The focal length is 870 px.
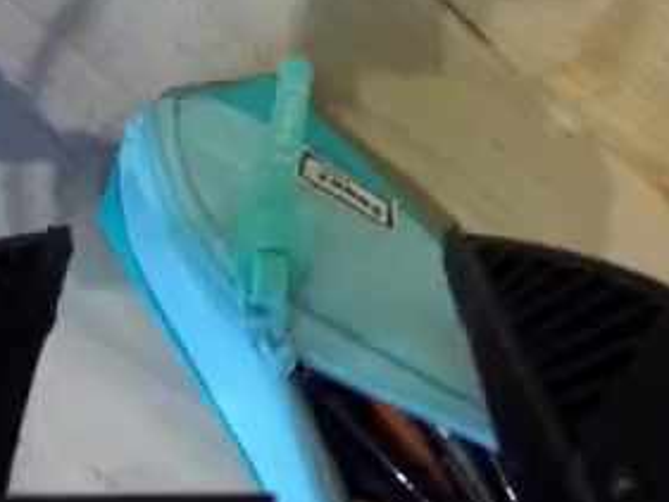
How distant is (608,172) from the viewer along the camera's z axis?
0.300 m

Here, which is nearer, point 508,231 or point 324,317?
point 324,317

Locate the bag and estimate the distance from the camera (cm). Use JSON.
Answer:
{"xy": [286, 293], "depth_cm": 20.5}

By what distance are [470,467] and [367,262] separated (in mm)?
98

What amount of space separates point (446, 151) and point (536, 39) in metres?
0.046

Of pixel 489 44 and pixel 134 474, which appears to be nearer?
pixel 489 44

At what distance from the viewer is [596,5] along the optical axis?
281 millimetres

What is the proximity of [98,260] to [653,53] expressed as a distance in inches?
7.74

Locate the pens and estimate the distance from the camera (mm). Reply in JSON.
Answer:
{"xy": [415, 486], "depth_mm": 287}

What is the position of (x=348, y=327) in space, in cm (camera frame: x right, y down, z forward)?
(0.3, 1.8, 21.3)

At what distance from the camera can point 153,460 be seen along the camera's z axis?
327mm

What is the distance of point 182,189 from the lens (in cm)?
22.0

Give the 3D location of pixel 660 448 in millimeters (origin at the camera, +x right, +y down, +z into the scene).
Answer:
(42, 26, 122)

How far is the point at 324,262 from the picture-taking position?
0.222 m

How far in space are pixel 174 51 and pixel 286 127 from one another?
0.289 feet

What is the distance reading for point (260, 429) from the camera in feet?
0.769

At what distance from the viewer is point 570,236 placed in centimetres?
30.7

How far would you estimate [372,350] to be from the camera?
21.3 cm

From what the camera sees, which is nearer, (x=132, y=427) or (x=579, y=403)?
(x=579, y=403)
